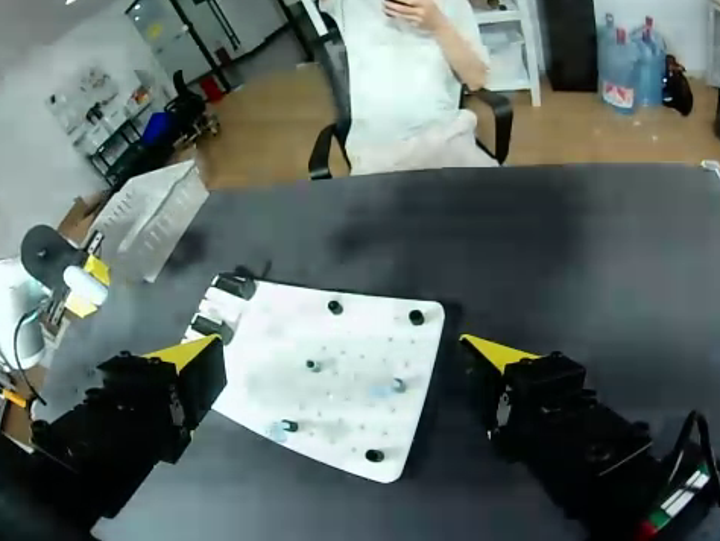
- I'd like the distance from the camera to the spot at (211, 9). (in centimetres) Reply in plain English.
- The camera sees the spot at (211, 9) at a depth of 289.3 centimetres.
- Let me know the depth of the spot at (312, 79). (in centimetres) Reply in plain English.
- The z-distance from the camera to the spot at (312, 79) is 292.1 centimetres.
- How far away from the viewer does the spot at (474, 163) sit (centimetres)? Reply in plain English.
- In this image, the depth of the spot at (474, 163) is roughly 71.9 centimetres.
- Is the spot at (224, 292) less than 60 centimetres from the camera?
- yes
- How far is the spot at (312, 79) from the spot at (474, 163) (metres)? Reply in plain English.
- A string stretched from the spot at (312, 79) to the spot at (474, 163) would measure 2.908 metres.
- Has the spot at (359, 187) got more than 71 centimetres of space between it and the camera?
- no
